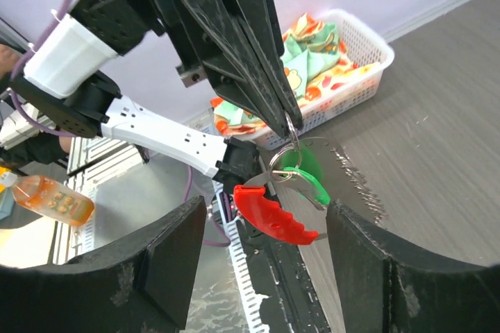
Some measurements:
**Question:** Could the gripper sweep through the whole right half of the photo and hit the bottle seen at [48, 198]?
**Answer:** no

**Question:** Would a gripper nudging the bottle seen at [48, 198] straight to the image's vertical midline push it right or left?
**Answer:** right

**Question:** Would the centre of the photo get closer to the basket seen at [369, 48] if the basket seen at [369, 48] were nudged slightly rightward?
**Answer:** no

